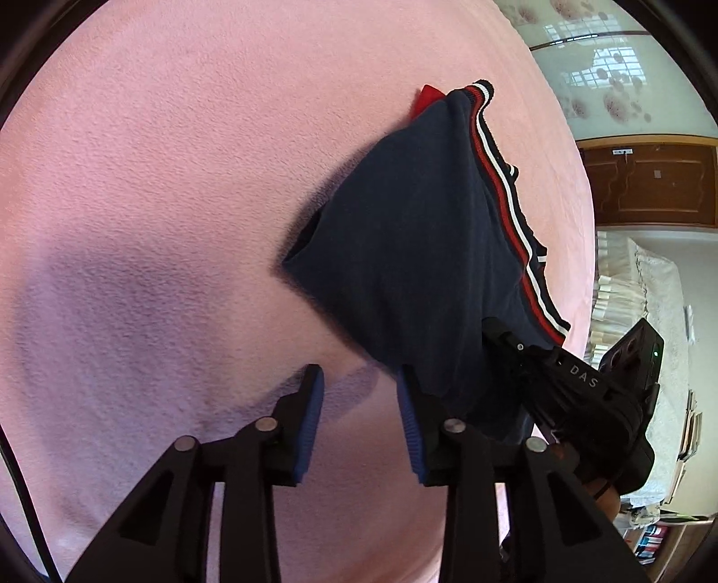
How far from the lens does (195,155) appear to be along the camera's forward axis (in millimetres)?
89

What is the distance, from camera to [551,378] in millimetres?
140

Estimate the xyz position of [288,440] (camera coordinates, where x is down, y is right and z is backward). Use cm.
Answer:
(4.0, -2.0, -7.2)

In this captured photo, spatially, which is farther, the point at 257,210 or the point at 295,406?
the point at 257,210

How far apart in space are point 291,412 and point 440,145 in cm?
16.1

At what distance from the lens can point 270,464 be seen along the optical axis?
63mm

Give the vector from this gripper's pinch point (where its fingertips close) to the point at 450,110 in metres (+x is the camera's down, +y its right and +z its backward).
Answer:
(-0.164, 0.062, -0.012)

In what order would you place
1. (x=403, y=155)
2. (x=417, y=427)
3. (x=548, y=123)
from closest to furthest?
(x=417, y=427) < (x=403, y=155) < (x=548, y=123)

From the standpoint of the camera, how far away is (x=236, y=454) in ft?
0.204

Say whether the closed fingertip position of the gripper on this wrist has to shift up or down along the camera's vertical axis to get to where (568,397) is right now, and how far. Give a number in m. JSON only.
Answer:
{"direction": "down", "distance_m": 0.024}

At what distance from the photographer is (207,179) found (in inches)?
3.69

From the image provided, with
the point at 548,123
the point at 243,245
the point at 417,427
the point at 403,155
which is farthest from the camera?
the point at 548,123

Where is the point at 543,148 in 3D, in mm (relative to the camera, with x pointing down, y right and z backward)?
(-235, 281, -296)

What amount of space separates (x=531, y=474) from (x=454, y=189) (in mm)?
145

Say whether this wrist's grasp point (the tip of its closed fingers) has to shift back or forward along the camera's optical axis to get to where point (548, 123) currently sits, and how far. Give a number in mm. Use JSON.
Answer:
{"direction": "forward", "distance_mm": 217}

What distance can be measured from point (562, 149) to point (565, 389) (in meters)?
0.582

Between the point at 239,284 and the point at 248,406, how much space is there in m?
0.054

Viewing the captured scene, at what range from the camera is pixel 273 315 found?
0.383 feet

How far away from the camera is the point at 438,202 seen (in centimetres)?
14.1

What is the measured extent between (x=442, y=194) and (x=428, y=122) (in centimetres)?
4.9

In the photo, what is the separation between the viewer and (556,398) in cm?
13.8

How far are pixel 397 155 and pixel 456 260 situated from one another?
0.066 m

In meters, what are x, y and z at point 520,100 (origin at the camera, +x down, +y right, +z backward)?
(-0.286, 0.229, -0.255)

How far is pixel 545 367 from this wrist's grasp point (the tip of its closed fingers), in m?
0.123

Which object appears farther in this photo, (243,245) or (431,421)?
(243,245)

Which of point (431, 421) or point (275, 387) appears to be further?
point (275, 387)

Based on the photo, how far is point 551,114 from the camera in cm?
39.7
